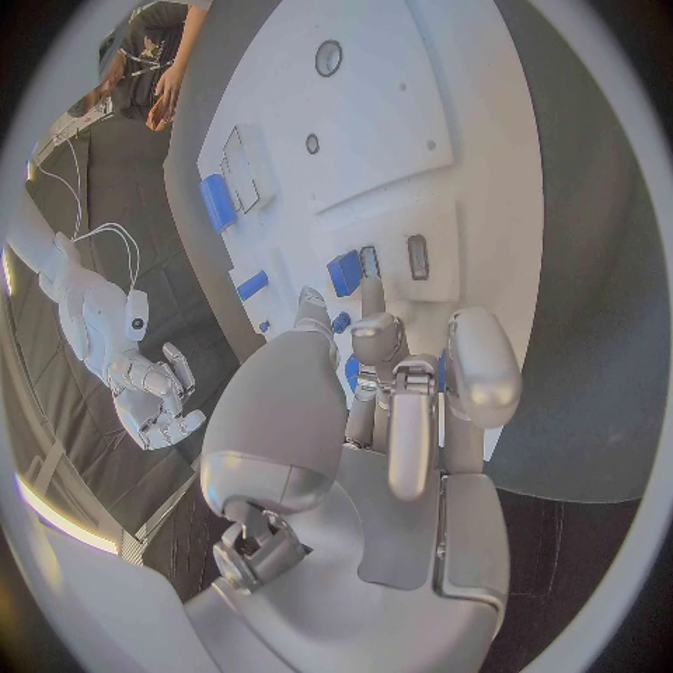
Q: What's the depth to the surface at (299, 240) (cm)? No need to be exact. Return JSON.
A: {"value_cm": 17}
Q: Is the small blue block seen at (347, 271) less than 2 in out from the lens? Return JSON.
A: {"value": false}
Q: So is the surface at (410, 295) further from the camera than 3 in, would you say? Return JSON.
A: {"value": true}
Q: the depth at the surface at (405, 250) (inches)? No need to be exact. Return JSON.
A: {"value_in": 4}
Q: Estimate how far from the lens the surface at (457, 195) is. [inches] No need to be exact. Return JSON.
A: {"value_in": 3}
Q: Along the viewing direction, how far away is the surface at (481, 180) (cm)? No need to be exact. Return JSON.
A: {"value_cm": 7}
